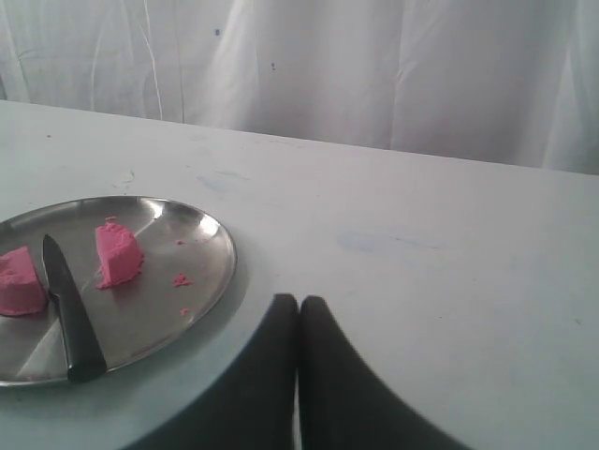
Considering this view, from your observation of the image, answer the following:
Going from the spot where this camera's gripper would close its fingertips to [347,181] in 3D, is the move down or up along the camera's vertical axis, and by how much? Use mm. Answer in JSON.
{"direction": "up", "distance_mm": 61}

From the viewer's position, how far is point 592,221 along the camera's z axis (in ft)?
1.717

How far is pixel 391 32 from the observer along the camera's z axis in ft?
2.186

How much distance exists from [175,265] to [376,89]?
0.430 m

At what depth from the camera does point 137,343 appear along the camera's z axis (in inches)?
13.95

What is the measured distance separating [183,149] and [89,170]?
14.0 cm

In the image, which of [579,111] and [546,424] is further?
[579,111]

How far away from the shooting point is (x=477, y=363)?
341 millimetres

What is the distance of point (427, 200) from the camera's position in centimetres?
57.0

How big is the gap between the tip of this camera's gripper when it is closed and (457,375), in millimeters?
256

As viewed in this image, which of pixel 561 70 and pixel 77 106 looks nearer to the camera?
pixel 561 70

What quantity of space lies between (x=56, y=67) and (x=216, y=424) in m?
0.953

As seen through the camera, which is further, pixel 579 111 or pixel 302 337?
pixel 579 111

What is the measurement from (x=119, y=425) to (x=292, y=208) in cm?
30.9

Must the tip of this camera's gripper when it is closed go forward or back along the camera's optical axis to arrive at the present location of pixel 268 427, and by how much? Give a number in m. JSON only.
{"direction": "back", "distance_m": 0.060}

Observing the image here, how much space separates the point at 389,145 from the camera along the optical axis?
0.749m

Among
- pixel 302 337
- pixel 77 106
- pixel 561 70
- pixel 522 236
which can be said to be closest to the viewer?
pixel 302 337

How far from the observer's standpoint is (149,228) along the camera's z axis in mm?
500

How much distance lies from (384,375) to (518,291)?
6.48 inches

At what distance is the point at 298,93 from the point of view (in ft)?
2.463

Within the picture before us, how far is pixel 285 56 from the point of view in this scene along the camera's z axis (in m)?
0.727

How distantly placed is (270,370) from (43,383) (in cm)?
30.7

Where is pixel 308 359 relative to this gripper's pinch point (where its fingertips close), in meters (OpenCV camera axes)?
(0.002, -0.003, -0.035)

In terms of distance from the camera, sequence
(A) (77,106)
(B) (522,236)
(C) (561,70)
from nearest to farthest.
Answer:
(B) (522,236) → (C) (561,70) → (A) (77,106)

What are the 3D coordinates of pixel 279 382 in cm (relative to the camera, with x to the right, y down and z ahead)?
(-0.3, 2.9, 7.4)

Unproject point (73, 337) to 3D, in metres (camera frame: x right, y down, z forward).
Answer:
(-0.157, 0.093, 0.324)

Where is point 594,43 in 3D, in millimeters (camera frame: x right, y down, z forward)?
(385, -207, 605)
